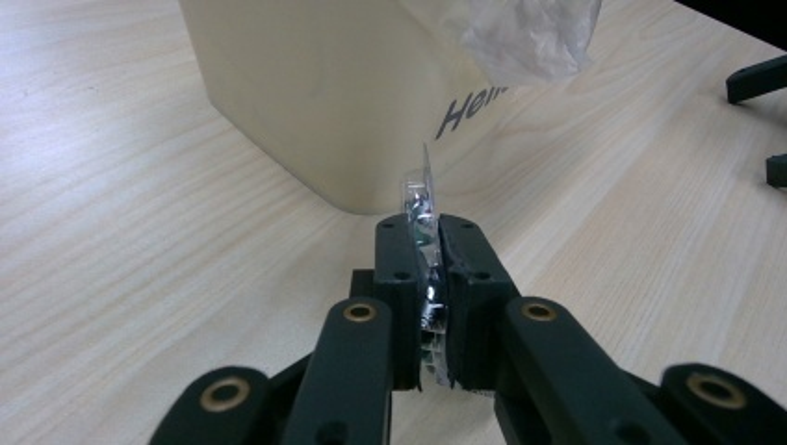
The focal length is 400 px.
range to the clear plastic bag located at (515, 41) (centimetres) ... 13
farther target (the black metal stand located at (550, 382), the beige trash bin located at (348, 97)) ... beige trash bin
